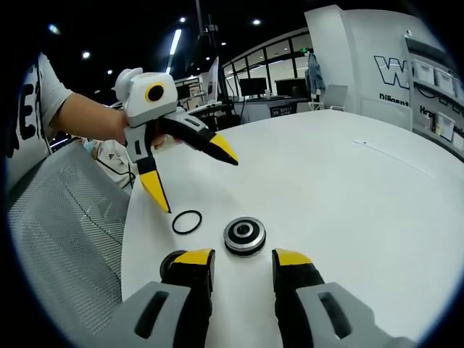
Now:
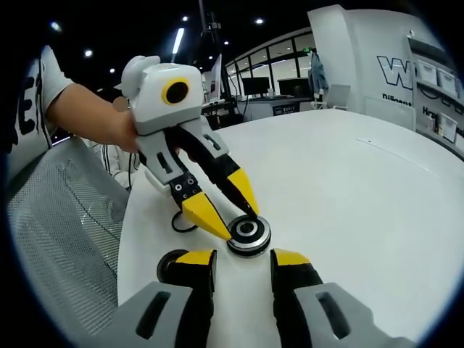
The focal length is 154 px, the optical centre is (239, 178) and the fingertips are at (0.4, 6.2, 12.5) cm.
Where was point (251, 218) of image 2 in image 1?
[247, 220]
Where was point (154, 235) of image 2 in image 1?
[156, 237]
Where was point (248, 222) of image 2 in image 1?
[244, 224]
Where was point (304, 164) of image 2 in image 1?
[299, 166]
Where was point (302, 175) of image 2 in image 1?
[298, 177]
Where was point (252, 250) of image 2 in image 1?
[248, 250]
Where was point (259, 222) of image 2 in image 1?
[254, 224]
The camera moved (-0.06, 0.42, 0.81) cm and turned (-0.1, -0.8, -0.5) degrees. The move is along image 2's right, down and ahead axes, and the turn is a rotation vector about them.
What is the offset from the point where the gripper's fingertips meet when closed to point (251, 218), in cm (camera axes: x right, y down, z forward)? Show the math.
In image 1: (247, 220)
Lens distortion: small
Without the rotation = (247, 220) rotated by (0.1, 0.8, 0.5) degrees = (249, 220)
Disparity in x = 249 - 251 = -2 px, too small to triangulate
Depth: about 14.4 cm
Right of the camera: about 1.2 cm
Down from the camera: about 3.9 cm
From the fingertips = (right, down, depth) - fingertips = (1.2, 3.9, 14.4) - (0.4, 6.2, 12.5) = (0.8, -2.3, 1.9) cm
Would the fingertips close on that exact spot? no
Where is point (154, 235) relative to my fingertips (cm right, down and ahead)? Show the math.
In image 1: (156, 237)
Lens distortion: too large to triangulate
Depth: about 16.5 cm
Right of the camera: about -10.9 cm
Down from the camera: about 7.4 cm
From the fingertips = (right, down, depth) - fingertips = (-10.9, 7.4, 16.5) - (0.4, 6.2, 12.5) = (-11.3, 1.2, 4.0) cm
Would the fingertips close on that exact spot? no
